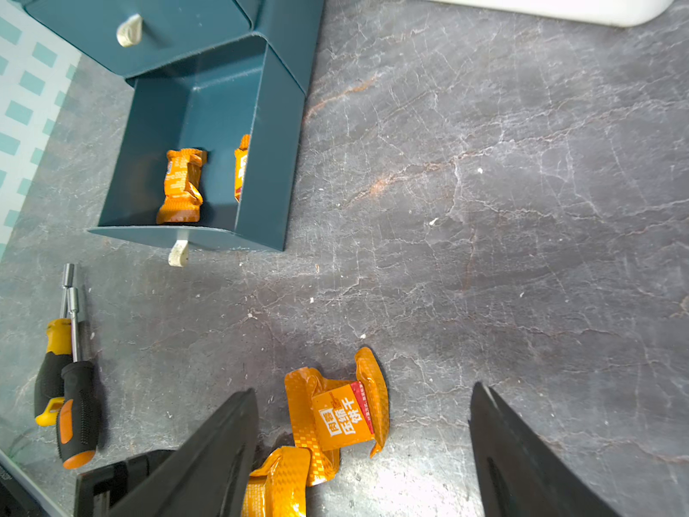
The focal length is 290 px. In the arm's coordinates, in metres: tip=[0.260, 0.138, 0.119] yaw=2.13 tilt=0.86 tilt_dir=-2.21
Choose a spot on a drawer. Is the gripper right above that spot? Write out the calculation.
Drawer: at (185, 26)
Where the gripper would land: (424, 384)
Gap right in the image ≈ -0.156 m
Gap up in the image ≈ 0.251 m
Image right, in the arm's axes = (cos(yaw), sin(yaw)) = (cos(2.13), sin(2.13)) = (-0.531, 0.848)
Image up, in the arm's axes = (-sin(yaw), cos(yaw)) = (-0.848, -0.531)
Move = gap right * image right + gap up * image up = -0.156 * (-0.531, 0.848) + 0.251 * (-0.848, -0.531) = (-0.130, -0.266) m
Goal = tip + move = (0.260, 0.138) + (-0.130, -0.266) = (0.130, -0.128) m
Length of the move = sqrt((-0.130)^2 + (-0.266)^2) = 0.296 m
Lined up (within 0.02 m)? 0.296 >= 0.02, so no
